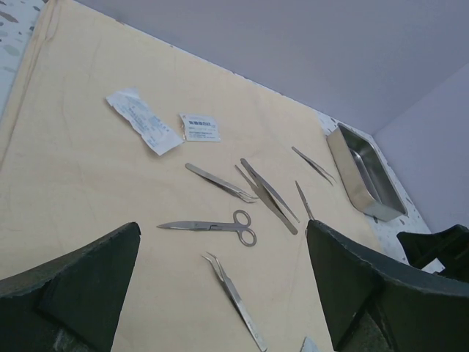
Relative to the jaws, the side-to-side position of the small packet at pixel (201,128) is 1.9 inches to the left.
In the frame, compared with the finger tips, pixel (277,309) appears lower.
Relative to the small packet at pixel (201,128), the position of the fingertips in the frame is lower.
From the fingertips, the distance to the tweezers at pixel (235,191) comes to 10.1 inches.
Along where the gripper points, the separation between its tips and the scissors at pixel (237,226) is 4.8 inches.
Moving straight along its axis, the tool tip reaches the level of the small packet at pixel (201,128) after 10.6 inches.
